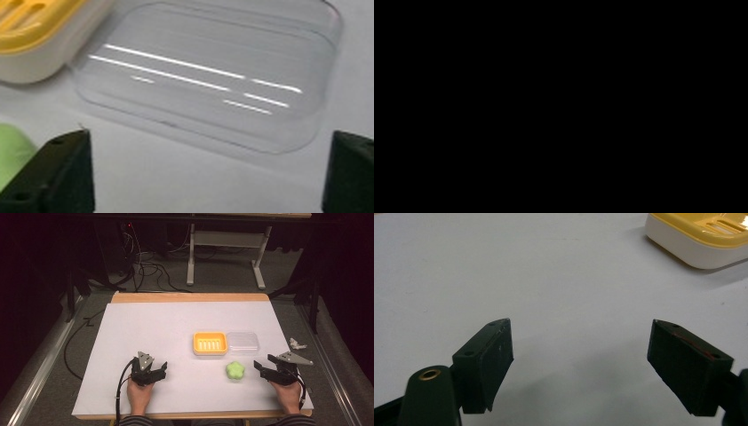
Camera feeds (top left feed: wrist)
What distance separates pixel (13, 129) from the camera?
14.7 cm
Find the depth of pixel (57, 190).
7.3 cm
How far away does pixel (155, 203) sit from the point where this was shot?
15.6 cm
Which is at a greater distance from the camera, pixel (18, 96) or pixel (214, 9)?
pixel (214, 9)
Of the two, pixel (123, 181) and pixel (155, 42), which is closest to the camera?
pixel (123, 181)
